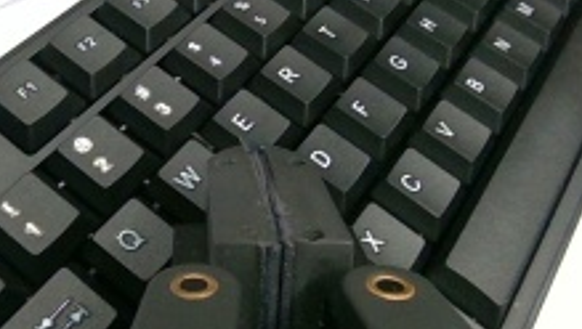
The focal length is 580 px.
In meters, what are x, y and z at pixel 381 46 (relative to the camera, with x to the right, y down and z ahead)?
(0.024, -0.032, 0.160)

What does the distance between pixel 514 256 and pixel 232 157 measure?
7.1 cm

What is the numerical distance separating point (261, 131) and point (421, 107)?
47 millimetres

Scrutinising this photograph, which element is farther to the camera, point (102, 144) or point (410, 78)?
point (410, 78)

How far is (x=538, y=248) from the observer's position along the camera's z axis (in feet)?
0.460

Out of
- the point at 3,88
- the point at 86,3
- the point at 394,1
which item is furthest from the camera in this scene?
the point at 394,1

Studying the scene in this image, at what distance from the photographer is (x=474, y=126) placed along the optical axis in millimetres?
149

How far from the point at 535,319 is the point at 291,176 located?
0.072 m

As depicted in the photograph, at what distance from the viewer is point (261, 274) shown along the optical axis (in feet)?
0.253

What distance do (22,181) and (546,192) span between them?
4.68 inches

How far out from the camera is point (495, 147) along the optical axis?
155 mm

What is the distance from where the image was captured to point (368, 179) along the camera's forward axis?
0.135 metres

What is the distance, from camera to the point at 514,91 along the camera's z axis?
0.159 m

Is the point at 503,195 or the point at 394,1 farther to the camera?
the point at 394,1

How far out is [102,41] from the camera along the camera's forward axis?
13.0 centimetres

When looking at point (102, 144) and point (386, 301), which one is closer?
point (386, 301)

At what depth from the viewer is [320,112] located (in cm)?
14.4

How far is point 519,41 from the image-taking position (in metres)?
0.170

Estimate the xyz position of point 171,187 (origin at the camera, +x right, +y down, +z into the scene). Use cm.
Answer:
(-2.5, 0.5, 11.8)

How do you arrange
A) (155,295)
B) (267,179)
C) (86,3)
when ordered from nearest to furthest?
(155,295)
(267,179)
(86,3)

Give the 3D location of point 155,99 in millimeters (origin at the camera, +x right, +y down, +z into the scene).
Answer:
(-31, -15, 127)

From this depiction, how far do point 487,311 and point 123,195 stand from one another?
3.11 inches

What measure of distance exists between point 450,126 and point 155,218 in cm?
7.6
